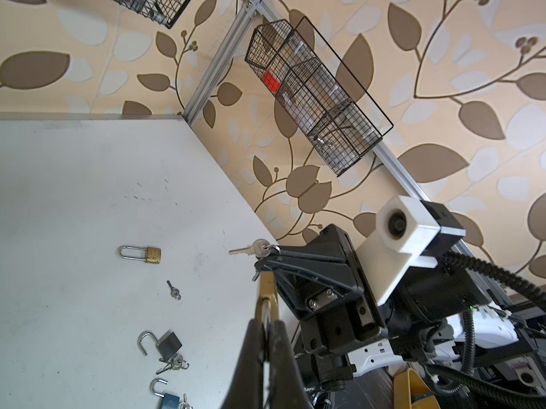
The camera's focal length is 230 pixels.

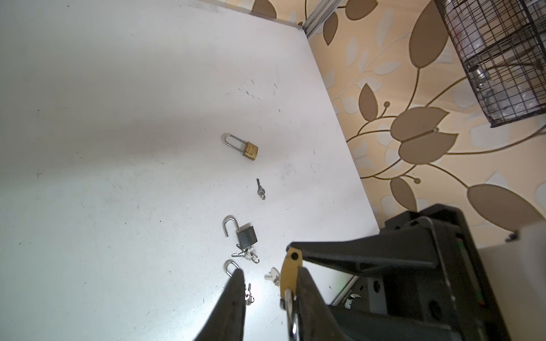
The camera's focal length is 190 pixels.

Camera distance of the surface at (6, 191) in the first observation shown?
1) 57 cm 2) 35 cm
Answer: 2) 35 cm
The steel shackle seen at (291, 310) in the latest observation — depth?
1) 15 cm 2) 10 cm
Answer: 2) 10 cm
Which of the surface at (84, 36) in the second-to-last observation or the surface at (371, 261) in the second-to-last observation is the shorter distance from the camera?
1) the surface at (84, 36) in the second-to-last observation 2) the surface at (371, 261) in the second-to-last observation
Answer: 2) the surface at (371, 261) in the second-to-last observation
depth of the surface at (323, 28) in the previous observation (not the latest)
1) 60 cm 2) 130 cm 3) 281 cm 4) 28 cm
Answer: 1) 60 cm
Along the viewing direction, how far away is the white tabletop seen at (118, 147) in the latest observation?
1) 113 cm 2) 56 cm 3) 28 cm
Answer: 3) 28 cm
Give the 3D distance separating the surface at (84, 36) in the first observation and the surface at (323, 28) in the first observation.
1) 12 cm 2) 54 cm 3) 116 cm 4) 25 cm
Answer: 2) 54 cm
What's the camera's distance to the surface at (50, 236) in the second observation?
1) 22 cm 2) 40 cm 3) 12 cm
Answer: 1) 22 cm
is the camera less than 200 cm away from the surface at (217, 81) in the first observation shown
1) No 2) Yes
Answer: 2) Yes
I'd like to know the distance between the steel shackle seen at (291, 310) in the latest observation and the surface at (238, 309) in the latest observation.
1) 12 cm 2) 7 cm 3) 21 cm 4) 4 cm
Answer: 4) 4 cm
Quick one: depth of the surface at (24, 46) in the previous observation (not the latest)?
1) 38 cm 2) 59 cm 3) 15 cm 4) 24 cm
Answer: 1) 38 cm
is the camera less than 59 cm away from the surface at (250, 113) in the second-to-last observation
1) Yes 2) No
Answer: 2) No
